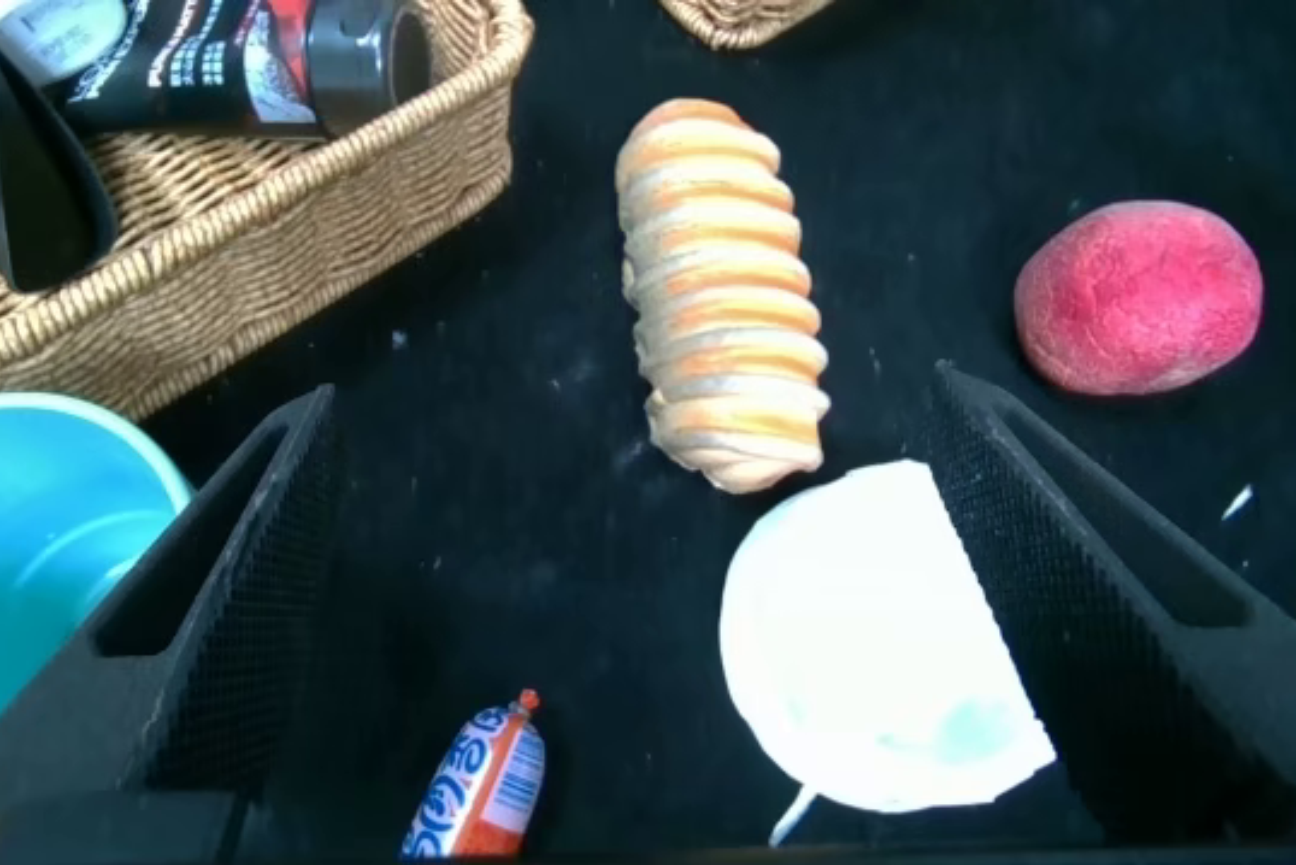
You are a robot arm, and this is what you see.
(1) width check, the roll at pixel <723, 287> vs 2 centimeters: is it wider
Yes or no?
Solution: Yes.
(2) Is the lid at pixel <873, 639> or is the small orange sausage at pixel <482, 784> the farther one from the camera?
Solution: The lid.
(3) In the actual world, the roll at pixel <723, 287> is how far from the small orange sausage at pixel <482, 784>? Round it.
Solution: 16 centimeters.
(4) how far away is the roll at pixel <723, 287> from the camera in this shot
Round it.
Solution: 25 centimeters.
